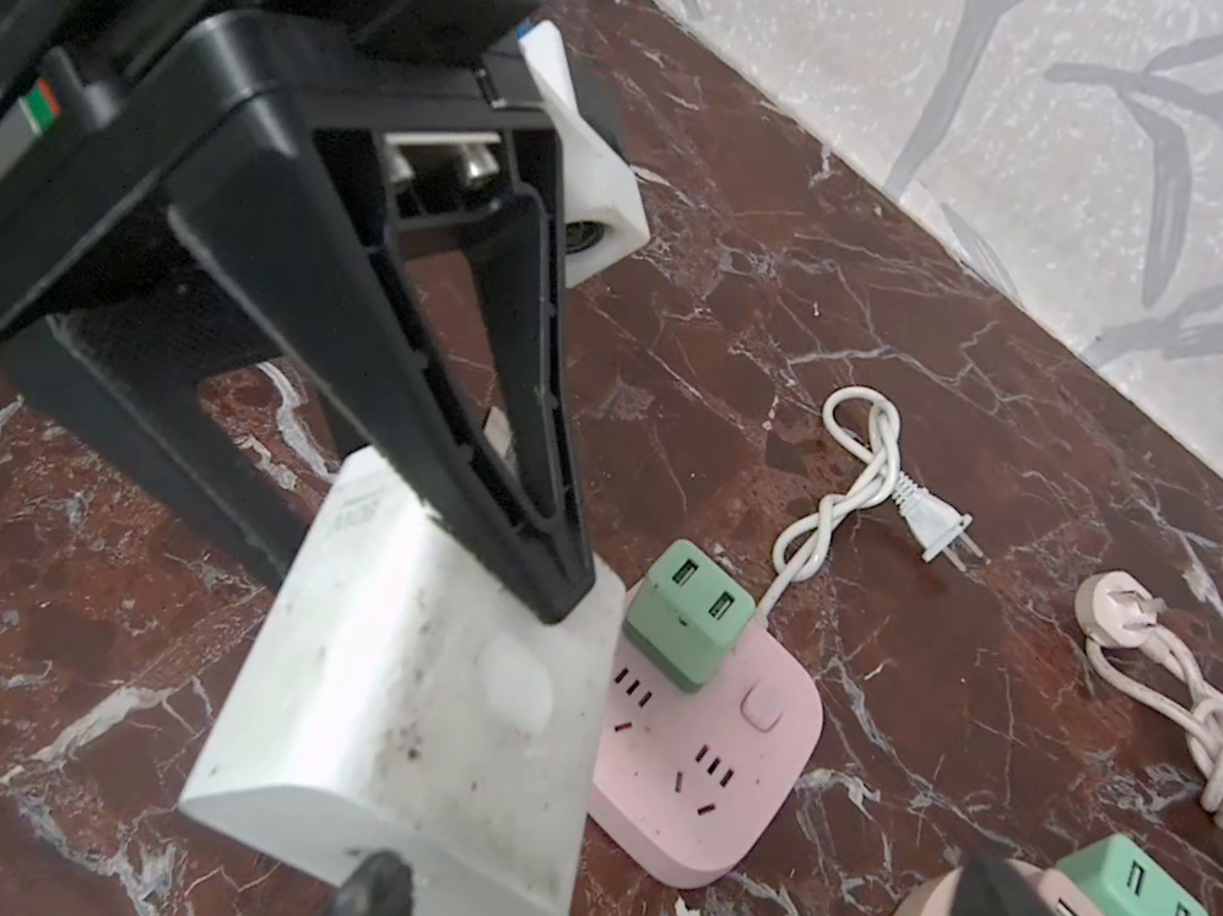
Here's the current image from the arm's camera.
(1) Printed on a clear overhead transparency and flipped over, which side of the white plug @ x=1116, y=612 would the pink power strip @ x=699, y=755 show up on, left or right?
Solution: right
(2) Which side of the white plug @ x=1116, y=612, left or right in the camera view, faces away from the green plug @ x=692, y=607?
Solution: right
